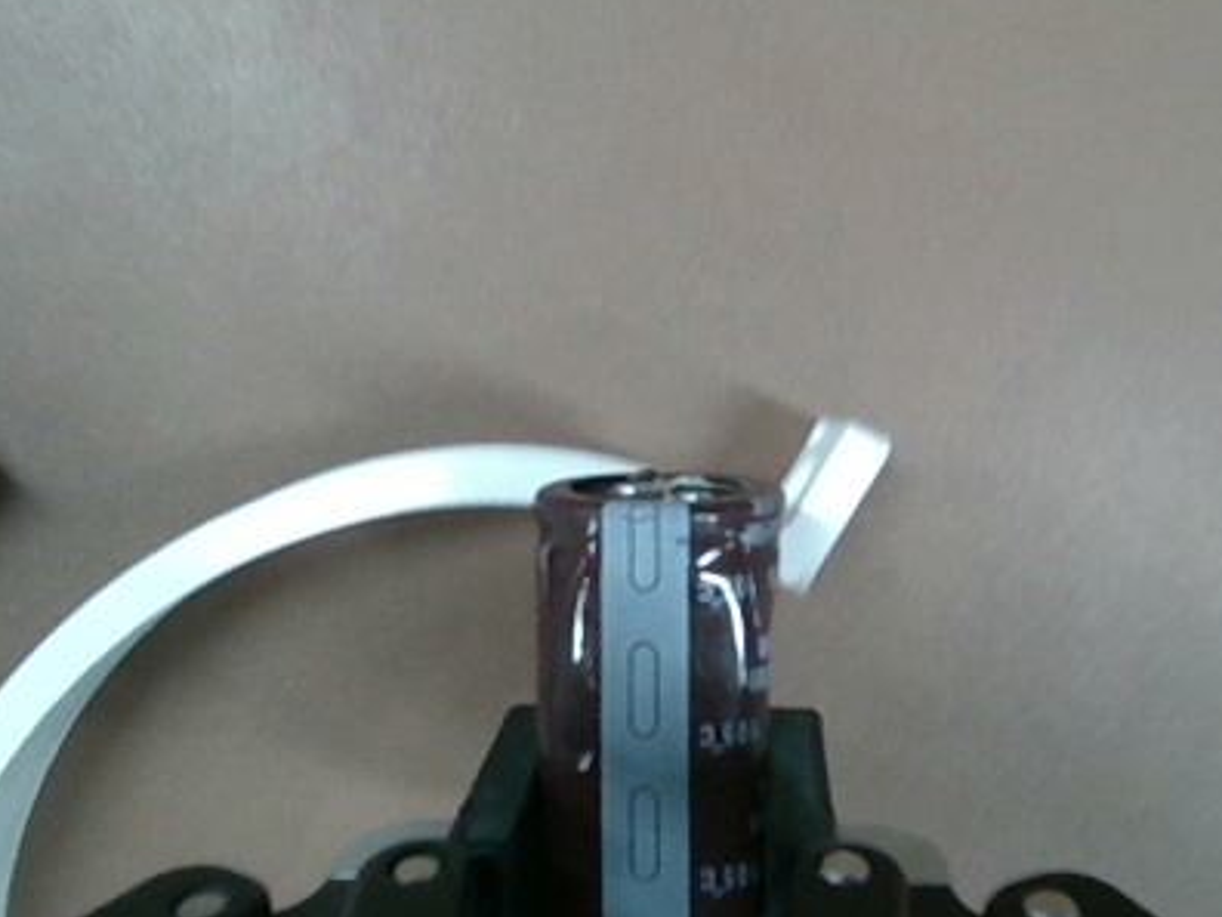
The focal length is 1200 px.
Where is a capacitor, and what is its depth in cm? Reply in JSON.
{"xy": [658, 563], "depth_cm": 12.9}
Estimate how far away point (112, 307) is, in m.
0.182
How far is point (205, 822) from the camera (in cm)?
18.5
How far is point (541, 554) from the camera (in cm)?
13.7
